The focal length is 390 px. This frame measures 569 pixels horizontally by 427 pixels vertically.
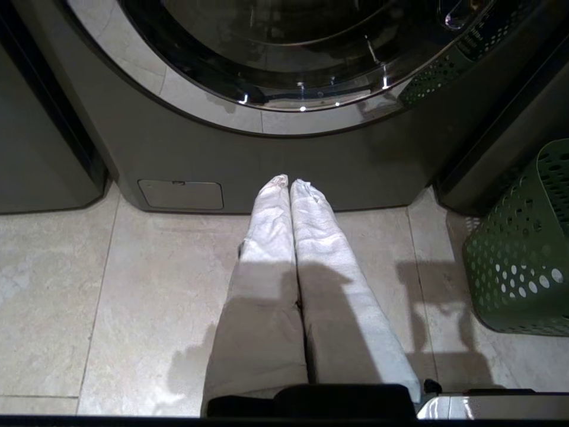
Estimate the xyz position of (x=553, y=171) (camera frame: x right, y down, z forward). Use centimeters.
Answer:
(45.5, -7.1, 69.8)

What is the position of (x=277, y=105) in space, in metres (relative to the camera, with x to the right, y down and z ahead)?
(-0.011, -0.153, 0.553)

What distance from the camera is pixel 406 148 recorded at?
27.12 inches

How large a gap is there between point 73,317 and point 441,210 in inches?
32.41

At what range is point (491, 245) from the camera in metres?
0.73

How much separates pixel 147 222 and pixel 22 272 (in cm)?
27.2

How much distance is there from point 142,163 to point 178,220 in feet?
0.69

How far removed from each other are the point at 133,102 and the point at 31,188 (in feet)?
1.19

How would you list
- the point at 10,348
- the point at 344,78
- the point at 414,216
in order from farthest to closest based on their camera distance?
the point at 414,216
the point at 10,348
the point at 344,78

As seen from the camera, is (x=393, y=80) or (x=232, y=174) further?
(x=232, y=174)

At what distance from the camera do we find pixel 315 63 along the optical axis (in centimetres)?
51.6

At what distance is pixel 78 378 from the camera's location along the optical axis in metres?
0.69

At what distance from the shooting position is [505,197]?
683 mm

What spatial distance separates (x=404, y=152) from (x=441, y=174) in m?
0.24

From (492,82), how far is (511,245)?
0.27m

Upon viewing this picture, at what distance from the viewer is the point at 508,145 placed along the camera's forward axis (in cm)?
70.3

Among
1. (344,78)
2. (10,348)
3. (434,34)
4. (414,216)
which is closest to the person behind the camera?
(434,34)

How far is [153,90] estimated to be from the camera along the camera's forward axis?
51.0 cm

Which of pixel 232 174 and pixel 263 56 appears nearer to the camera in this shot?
pixel 263 56

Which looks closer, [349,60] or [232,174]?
[349,60]

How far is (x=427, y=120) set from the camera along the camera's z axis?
62.8 centimetres

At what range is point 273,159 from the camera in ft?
2.22

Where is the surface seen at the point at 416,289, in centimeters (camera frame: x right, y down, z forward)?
(27.1, 15.7, 82.7)
